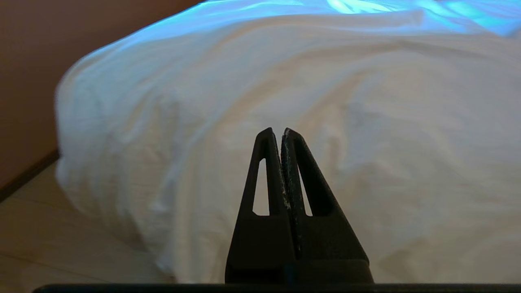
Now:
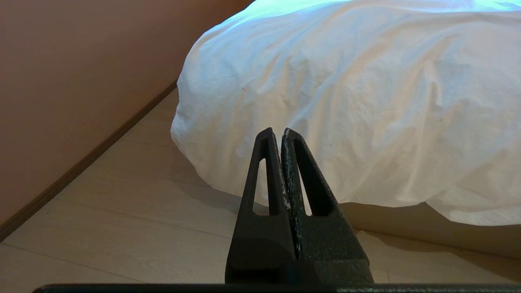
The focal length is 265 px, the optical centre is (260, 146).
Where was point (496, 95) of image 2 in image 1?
[410, 160]
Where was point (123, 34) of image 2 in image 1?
[52, 47]
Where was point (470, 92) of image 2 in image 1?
[377, 153]
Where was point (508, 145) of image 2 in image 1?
[424, 233]
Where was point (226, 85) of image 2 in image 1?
[93, 128]
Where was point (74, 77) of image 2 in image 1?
out of view
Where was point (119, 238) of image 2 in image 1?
out of view
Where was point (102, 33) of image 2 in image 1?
[19, 47]
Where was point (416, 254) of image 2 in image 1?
out of view
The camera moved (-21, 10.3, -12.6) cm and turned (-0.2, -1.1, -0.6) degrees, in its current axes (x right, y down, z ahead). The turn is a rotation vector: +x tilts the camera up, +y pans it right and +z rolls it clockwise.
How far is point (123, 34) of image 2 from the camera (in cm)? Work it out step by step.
Same point in image 1: (52, 47)
Lens distortion: small
Corrected for the turn = (52, 47) rotated by (0.2, 1.1, 0.6) degrees = (61, 45)
Disparity in x = 61 − 123 = -62 px
Pixels from centre = 61 − 260 = -199 px
Depth = (focal length × move right − pixels from centre × move ahead) / disparity = (265 × (-21) − (-199) × (-12.6)) / (-62) = (-5565 − 2507.4) / (-62) = -8072.4 / (-62) = 130.2 cm
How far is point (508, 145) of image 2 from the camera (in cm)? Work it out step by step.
Same point in image 1: (424, 233)
Lens distortion: small
Corrected for the turn = (424, 233) rotated by (0.2, 1.1, 0.6) degrees = (430, 235)
Disparity in y = 235 − 145 = 90 px
Pixels from centre = 235 − 146 = 89 px
Depth = (focal length × move down − pixels from centre × move ahead) / disparity = (265 × 10.3 − 89 × (-12.6)) / 90 = (2729.5 − (-1121.4)) / 90 = 3850.9 / 90 = 42.8 cm
